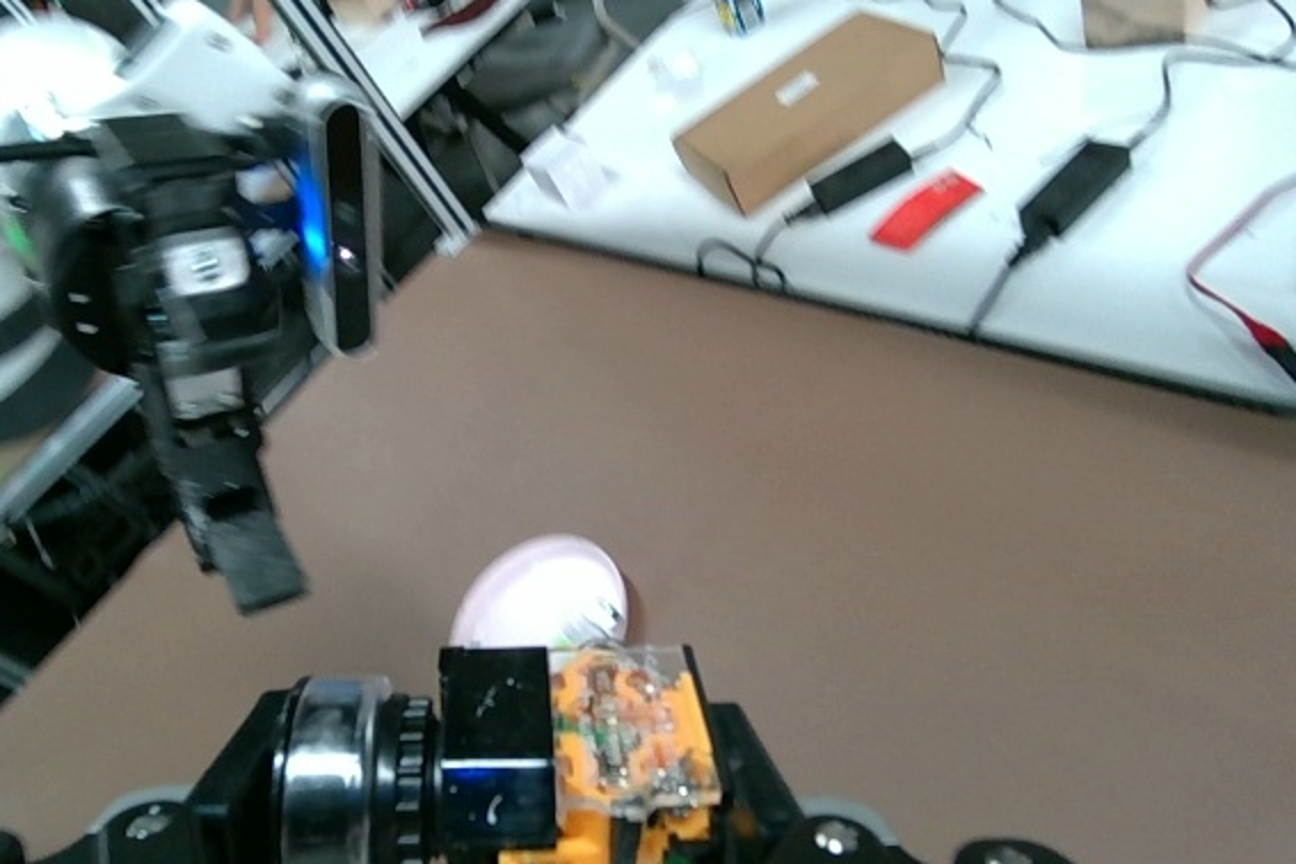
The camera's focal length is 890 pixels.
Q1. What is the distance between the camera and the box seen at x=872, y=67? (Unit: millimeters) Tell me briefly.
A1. In this image, the depth of the box seen at x=872, y=67 is roughly 1038 millimeters.

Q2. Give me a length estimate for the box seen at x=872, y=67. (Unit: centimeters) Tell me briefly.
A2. A ruler laid along the box seen at x=872, y=67 would read about 31.0 centimeters.

